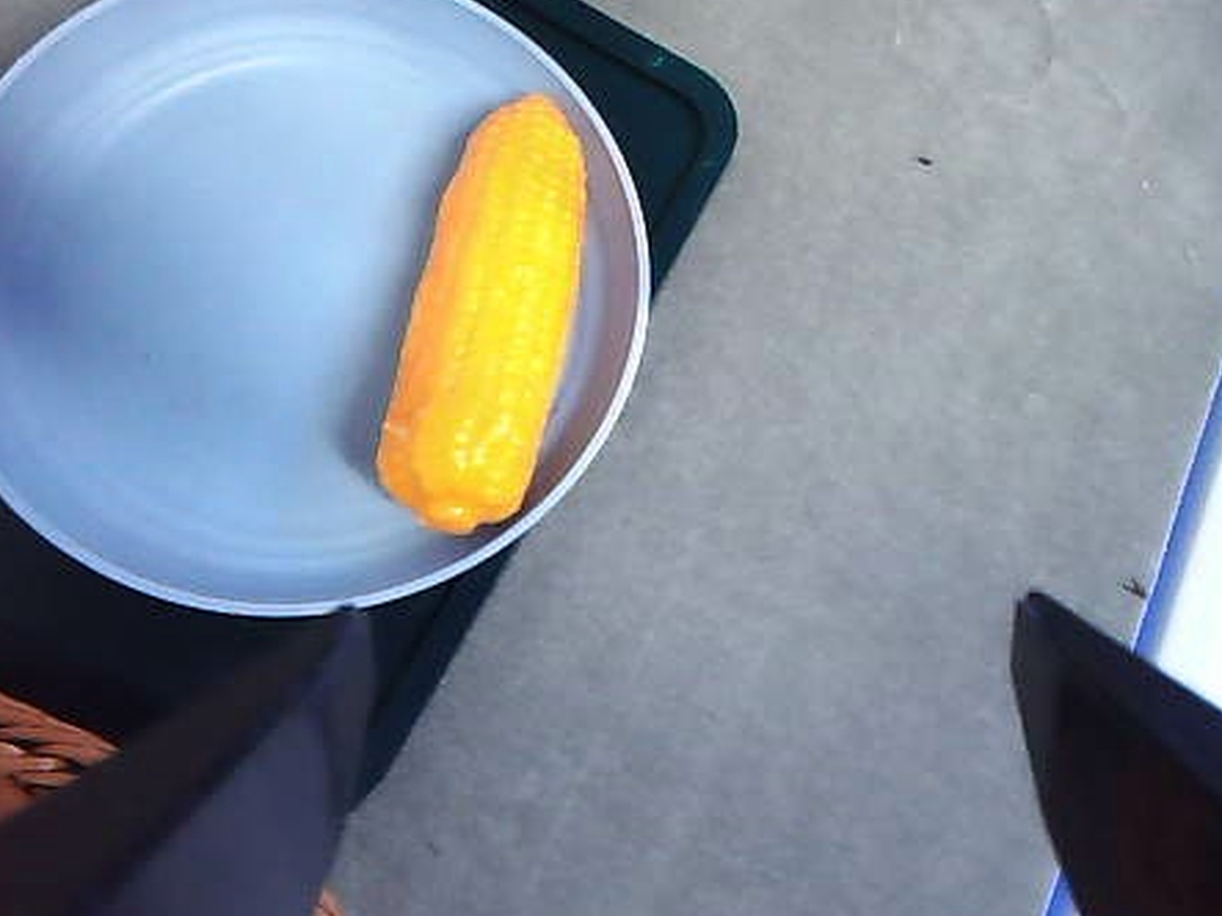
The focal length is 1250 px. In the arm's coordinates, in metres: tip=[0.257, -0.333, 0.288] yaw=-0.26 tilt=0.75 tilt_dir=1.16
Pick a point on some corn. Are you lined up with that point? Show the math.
Corn: pixel (486, 313)
Spot straight below the gripper: (580, 766)
Error right in the image ≈ -0.033 m
Error up in the image ≈ 0.121 m
Image right, in the arm's axes = (cos(yaw), sin(yaw)) = (cos(-0.26), sin(-0.26)) = (0.966, -0.257)
Image up, in the arm's axes = (-sin(yaw), cos(yaw)) = (0.257, 0.966)
Move = error right * image right + error up * image up = -0.033 * (0.966, -0.257) + 0.121 * (0.257, 0.966) = (-0.001, 0.125) m
Target = tip + move = (0.257, -0.333) + (-0.001, 0.125) = (0.256, -0.208) m
Distance to move = sqrt((-0.001)^2 + 0.125^2) = 0.125 m
Lined up (within 0.02 m)? 0.125 >= 0.02, so no
